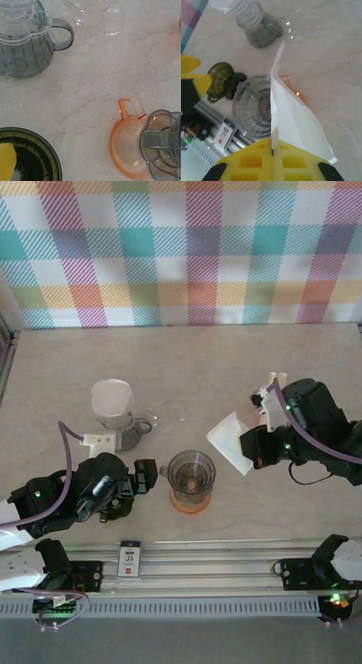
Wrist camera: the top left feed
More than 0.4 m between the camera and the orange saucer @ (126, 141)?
no
